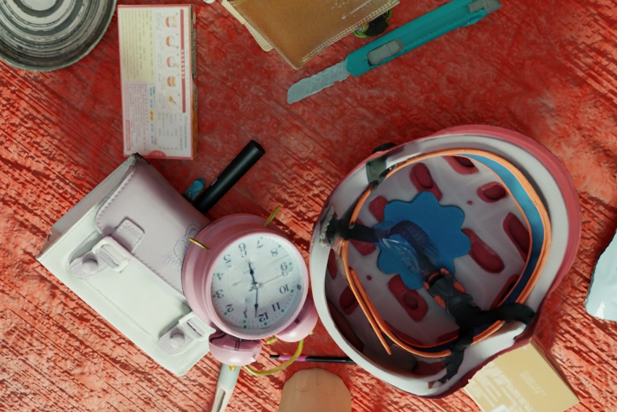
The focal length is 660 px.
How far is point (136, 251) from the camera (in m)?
0.631
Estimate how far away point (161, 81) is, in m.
0.671
